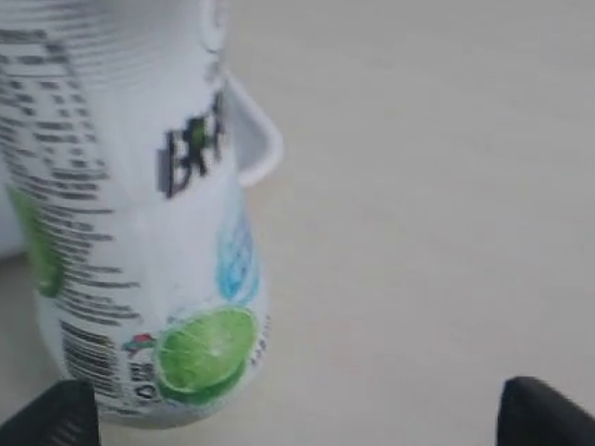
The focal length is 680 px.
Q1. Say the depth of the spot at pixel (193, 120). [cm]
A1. 15.2

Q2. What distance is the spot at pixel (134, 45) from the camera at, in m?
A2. 0.132

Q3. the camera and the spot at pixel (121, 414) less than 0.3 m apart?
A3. yes

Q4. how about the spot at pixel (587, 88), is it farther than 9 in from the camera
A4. yes

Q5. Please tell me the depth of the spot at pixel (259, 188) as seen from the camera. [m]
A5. 0.316

